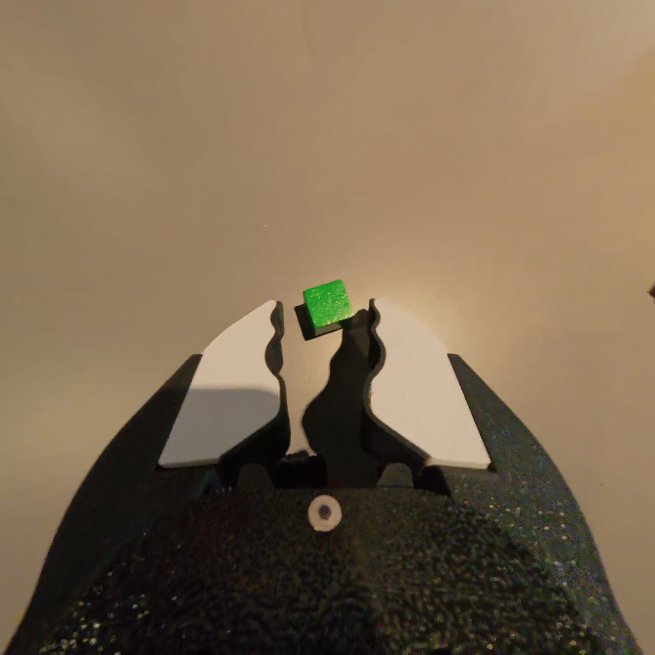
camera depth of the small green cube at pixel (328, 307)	5.2 inches
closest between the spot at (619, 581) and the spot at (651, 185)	the spot at (619, 581)
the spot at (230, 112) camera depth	7.0 inches
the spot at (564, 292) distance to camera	6.3 inches
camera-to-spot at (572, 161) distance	7.2 inches
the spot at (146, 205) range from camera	6.3 inches
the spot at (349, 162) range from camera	6.8 inches
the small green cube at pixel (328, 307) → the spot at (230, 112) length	5.9 inches
